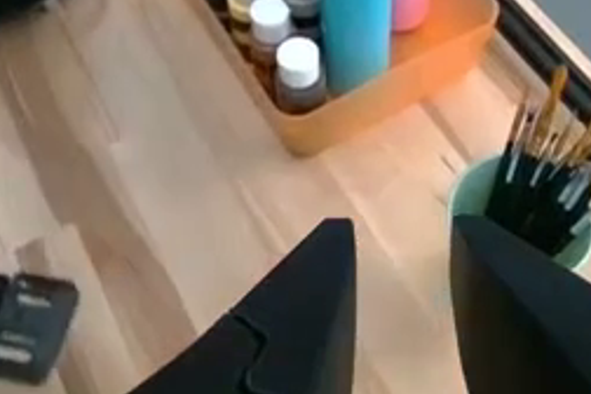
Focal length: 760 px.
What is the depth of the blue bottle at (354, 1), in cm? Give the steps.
Real span ~ 4.5 cm
Edge pixels: (322, 1), (390, 1)
Span in pixels = 390 - 322 = 68 px
Depth = focal length * real span / span in pixels = 760 * 4.5 / 68 = 50.3 cm
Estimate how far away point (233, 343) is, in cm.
6.7
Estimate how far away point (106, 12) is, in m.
0.647
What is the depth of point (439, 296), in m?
0.505
